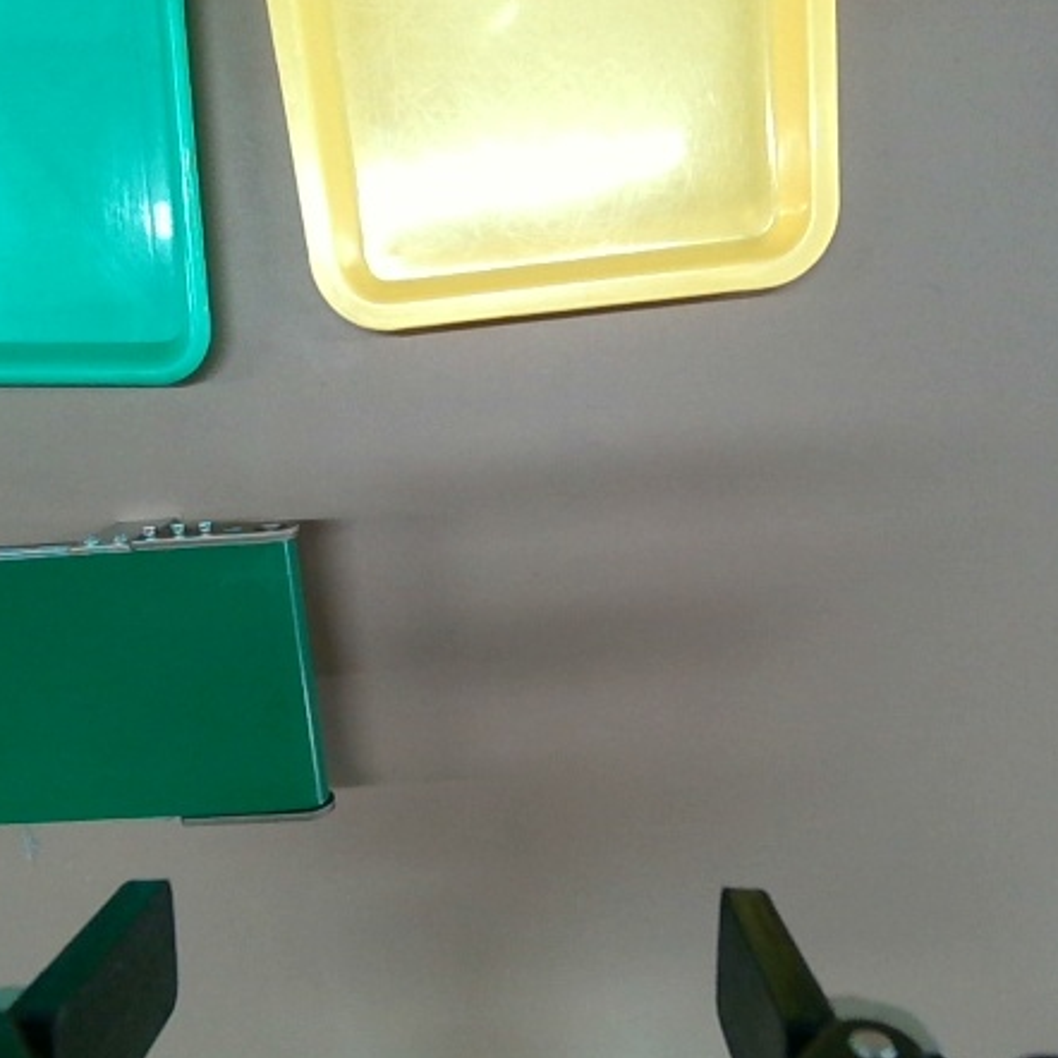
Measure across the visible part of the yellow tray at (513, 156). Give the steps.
Physical span ≈ 26.7 cm
Edge pixels: (295, 162), (836, 162)
Span in pixels = 836 - 295 = 541 px
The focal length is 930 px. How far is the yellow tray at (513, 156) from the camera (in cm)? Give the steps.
Distance from the camera = focal length · physical span / span in pixels = 930 · 26.7 / 541 = 45.9 cm
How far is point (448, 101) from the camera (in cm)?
46.9
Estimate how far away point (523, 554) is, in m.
0.53
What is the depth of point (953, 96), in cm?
46.5
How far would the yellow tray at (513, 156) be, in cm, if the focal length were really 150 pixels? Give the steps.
Distance from the camera = focal length · physical span / span in pixels = 150 · 26.7 / 541 = 7.4 cm
